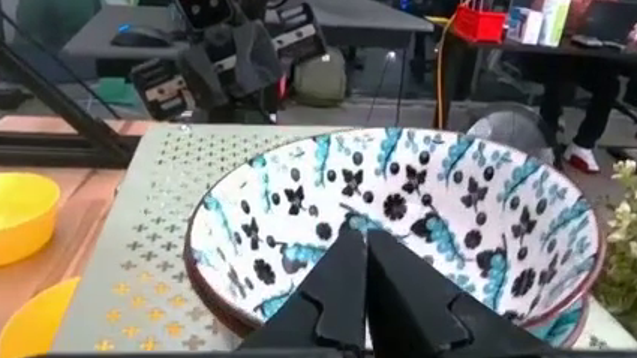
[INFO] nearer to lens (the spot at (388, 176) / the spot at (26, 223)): The spot at (388, 176).
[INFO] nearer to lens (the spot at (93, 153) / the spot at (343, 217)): The spot at (343, 217).
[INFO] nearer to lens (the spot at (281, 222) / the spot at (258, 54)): The spot at (281, 222).
